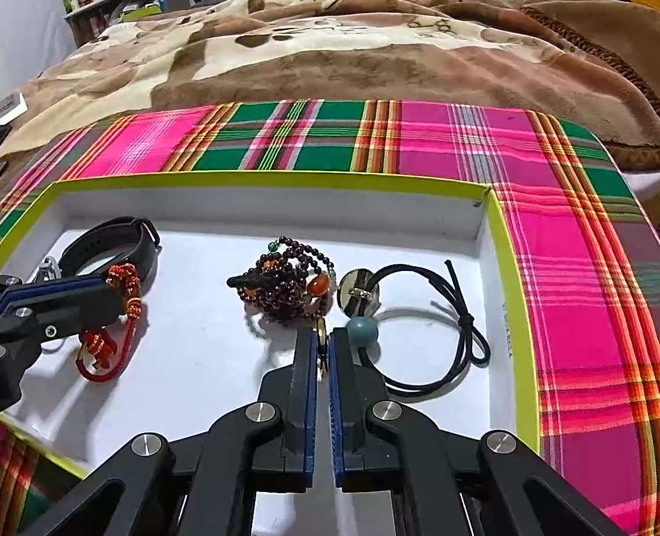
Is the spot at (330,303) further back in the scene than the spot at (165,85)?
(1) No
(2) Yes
1
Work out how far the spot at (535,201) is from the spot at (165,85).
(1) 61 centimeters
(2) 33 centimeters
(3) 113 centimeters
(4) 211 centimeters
1
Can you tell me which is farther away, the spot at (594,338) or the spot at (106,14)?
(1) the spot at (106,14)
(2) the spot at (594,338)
1
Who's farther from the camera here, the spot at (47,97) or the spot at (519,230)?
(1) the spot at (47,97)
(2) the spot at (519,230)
1
